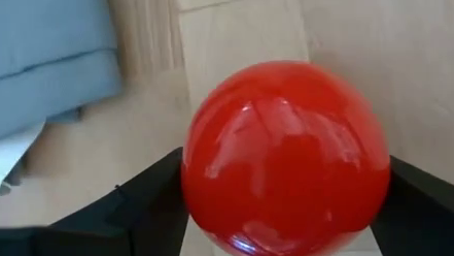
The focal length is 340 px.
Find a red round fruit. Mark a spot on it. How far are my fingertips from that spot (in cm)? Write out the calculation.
Where the fingertips would meet: at (273, 158), depth: about 10.9 cm
Red round fruit: at (284, 163), depth: about 7.5 cm
Ahead = object depth - fingertip depth = 7.5 - 10.9 = -3.4 cm
Right of the fingertips: about -0.1 cm
Down from the fingertips: about -0.5 cm
Distance = sqrt(ahead^2 + right^2 + down^2) = sqrt((-3.4)^2 + (-0.1)^2 + (-0.5)^2) = 3.4 cm
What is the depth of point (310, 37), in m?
0.12
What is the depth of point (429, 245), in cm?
6.9
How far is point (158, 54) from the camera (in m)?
0.14
